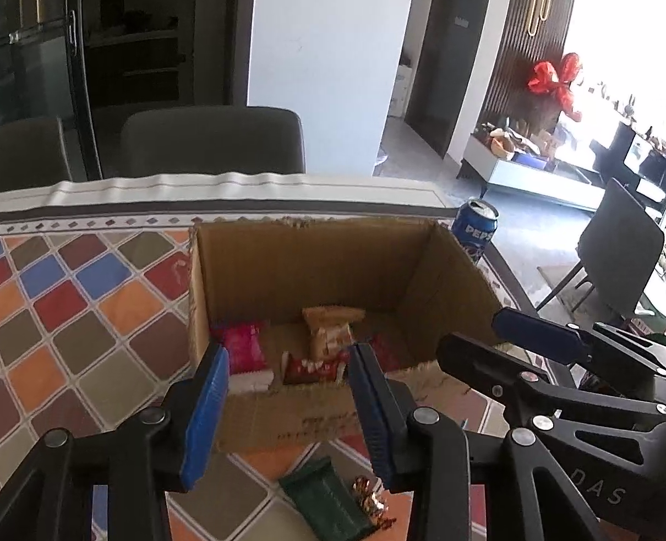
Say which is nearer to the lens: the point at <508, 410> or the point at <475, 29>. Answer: point at <508, 410>
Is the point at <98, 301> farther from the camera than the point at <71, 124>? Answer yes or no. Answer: No
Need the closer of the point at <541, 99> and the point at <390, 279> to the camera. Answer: point at <390, 279>
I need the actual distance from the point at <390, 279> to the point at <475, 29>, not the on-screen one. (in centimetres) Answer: 299.1
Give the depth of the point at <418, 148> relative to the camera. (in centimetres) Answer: 282.0
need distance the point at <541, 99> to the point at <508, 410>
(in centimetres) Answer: 281.6
